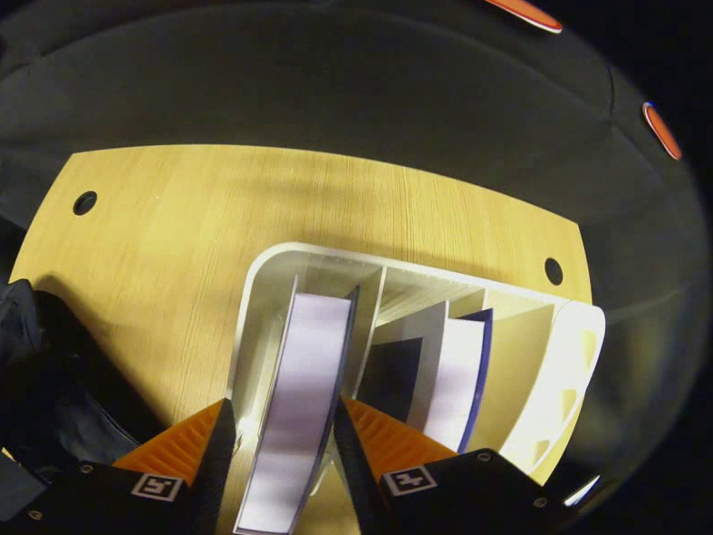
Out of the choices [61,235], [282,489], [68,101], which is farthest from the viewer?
[61,235]

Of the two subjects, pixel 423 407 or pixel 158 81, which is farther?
pixel 158 81

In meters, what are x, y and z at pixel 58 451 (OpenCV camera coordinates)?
(-0.414, 0.321, 0.163)

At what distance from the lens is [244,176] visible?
1.310ft

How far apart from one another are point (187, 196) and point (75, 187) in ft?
0.920

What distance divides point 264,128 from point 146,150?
251 mm

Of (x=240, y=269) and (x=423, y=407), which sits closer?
(x=423, y=407)

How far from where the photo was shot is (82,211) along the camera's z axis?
330 mm

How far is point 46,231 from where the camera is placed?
0.302 m

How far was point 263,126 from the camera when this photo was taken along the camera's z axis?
0.348 meters

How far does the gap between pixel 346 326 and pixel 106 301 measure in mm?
381

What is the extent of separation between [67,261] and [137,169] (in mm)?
225

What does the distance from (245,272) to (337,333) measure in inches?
10.01

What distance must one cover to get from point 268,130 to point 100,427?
0.525m

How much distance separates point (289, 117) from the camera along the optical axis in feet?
1.064

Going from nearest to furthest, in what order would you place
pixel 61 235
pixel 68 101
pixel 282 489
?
pixel 282 489 → pixel 68 101 → pixel 61 235

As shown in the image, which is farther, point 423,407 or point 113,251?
point 113,251

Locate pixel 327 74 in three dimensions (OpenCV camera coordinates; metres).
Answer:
(-0.011, -0.227, 0.240)

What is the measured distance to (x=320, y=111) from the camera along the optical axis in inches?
12.16

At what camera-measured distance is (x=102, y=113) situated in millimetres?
252

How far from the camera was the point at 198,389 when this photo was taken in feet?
0.960

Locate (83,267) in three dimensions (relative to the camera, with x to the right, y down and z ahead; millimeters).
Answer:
(-416, -7, 304)

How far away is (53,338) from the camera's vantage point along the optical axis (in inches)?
7.85
